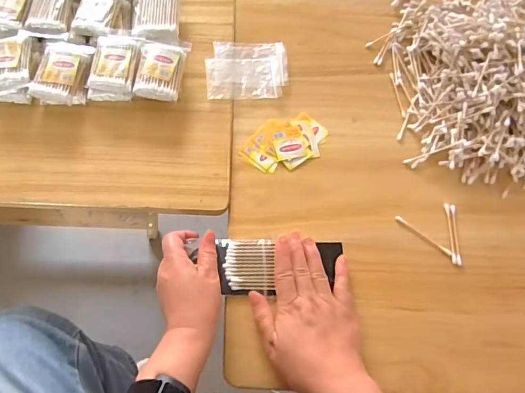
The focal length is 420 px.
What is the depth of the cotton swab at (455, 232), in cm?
49.7
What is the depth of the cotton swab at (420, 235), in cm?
49.8
